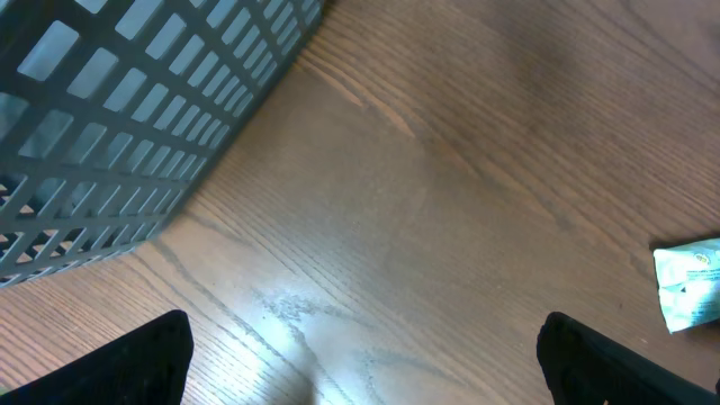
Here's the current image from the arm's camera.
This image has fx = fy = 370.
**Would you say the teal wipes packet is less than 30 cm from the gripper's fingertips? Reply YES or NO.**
NO

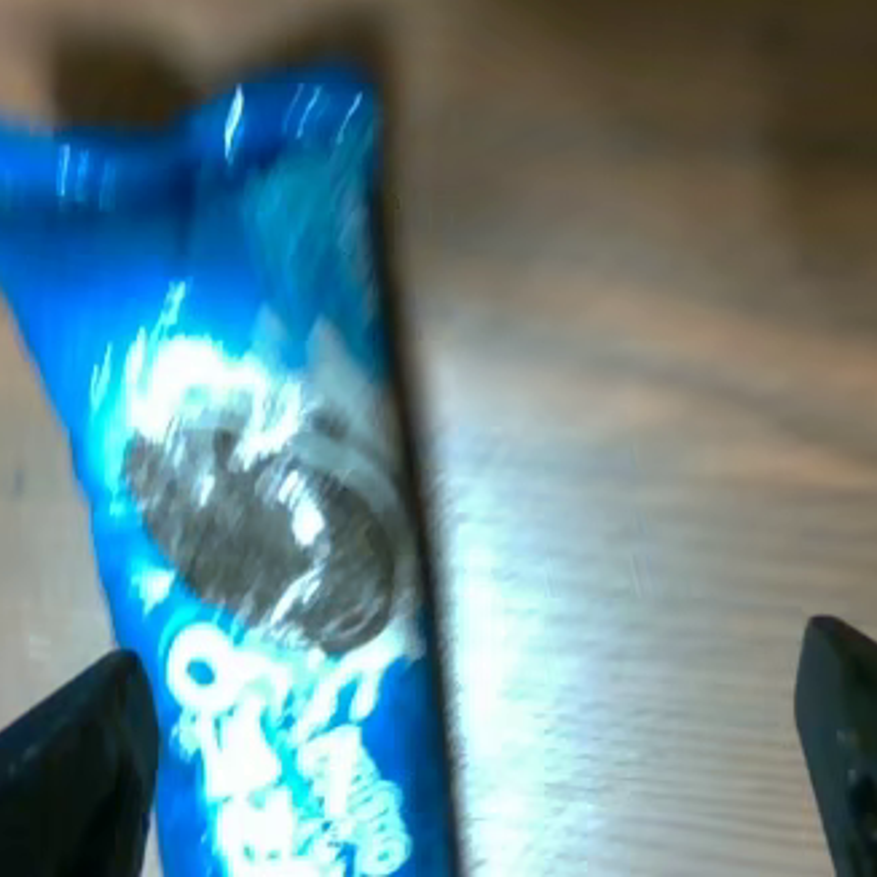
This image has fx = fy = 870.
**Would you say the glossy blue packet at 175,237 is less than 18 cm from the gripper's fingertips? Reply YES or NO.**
YES

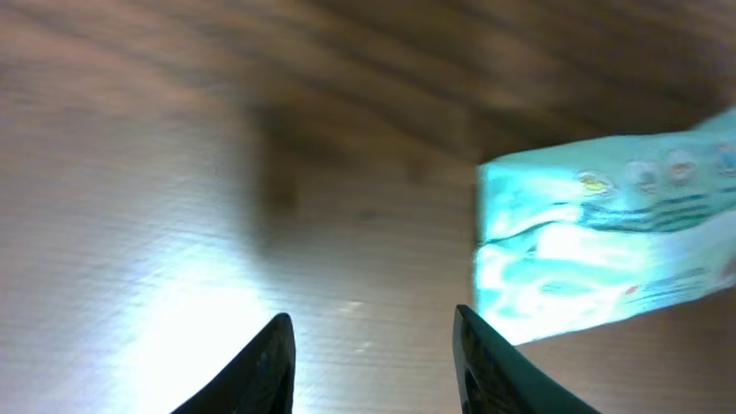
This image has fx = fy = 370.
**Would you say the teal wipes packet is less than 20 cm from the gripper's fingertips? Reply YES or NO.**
YES

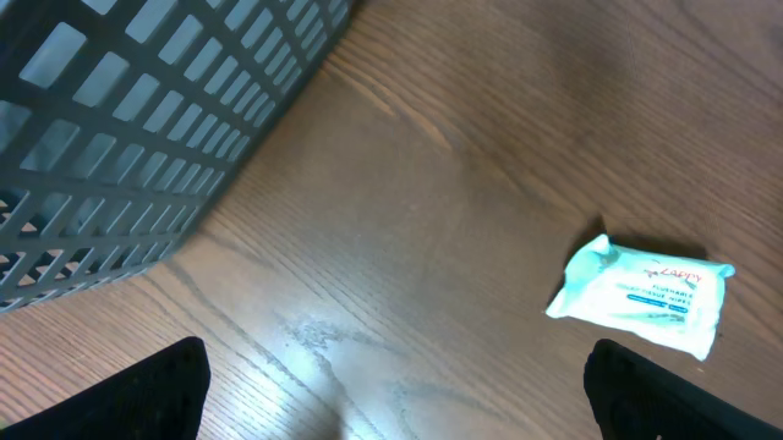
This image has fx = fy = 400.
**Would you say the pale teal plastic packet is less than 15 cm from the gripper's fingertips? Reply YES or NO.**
NO

